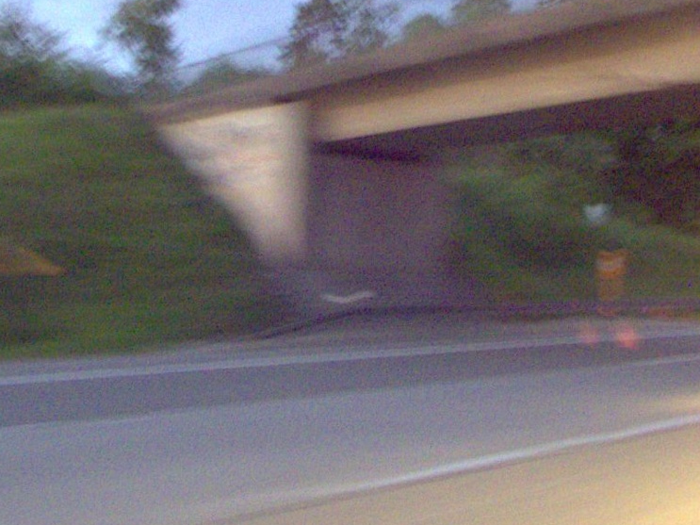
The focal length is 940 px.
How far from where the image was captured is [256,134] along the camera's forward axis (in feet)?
80.4

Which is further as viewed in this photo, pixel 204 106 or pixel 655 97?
pixel 204 106

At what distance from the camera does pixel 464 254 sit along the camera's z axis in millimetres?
28958

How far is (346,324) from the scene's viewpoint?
2259cm

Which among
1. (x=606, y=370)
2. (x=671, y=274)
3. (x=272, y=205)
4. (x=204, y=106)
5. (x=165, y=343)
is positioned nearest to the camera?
(x=606, y=370)

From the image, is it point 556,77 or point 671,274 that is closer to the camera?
point 556,77

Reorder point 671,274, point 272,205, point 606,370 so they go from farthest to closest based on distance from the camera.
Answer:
1. point 671,274
2. point 272,205
3. point 606,370

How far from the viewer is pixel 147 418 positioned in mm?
9468

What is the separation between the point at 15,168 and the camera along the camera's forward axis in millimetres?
22977

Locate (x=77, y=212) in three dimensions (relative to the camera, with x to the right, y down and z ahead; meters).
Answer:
(-6.52, -1.15, 22.13)

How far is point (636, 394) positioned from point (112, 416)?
6414 mm

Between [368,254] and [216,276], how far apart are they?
5.32 meters

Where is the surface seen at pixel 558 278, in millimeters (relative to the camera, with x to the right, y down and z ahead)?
(7612, 556, 34774)

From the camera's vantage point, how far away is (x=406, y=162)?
26610 millimetres

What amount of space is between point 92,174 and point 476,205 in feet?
54.1

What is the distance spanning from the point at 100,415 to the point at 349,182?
16.0 meters

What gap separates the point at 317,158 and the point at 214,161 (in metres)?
3.36

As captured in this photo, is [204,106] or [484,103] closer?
[484,103]

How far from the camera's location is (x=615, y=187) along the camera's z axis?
61650mm

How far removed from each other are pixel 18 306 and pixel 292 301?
246 inches

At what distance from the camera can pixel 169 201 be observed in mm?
23289

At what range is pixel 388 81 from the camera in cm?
2191

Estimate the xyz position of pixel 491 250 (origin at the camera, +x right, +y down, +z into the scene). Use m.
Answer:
(4.64, -0.40, 31.19)
